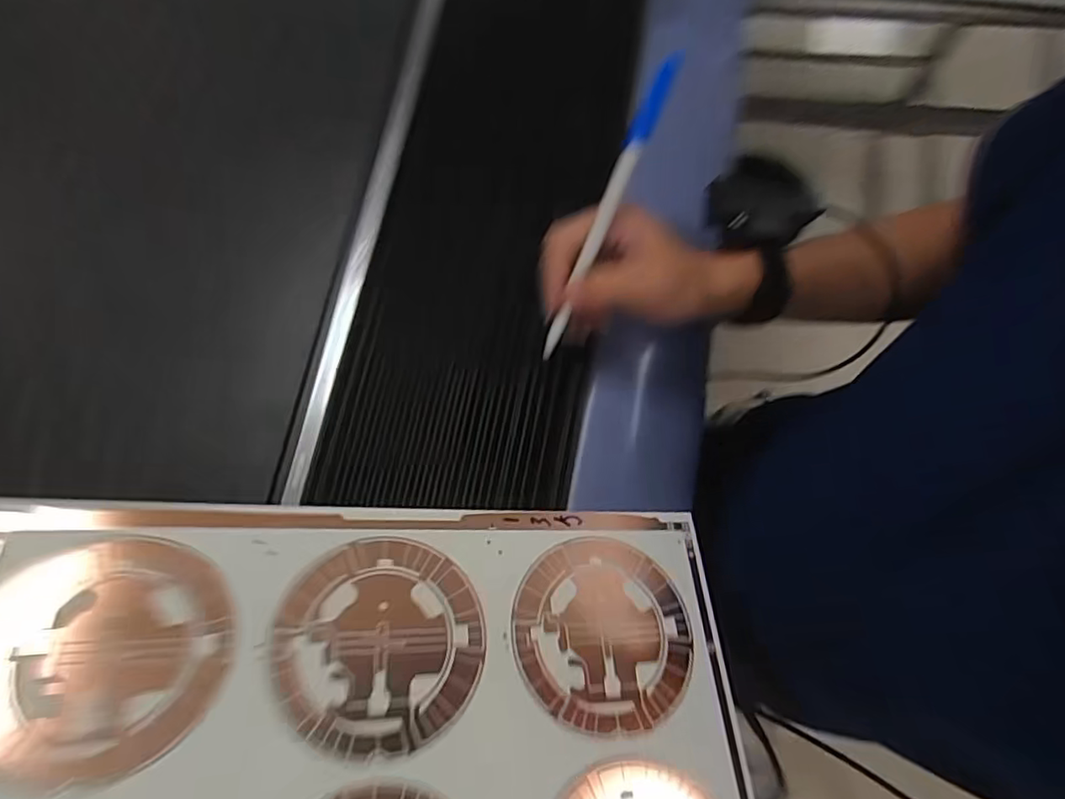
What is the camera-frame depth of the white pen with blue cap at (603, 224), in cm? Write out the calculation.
Opposite edges: (677, 51), (543, 356)
Real size across the line of sight ~ 19.1 cm
Apparent size = sqrt((677 - 543)**2 + (356 - 51)**2) = 333 px
Focal length ~ 600 px
Depth = focal length * real size / apparent size = 600 * 19.1 / 333 = 34.4 cm
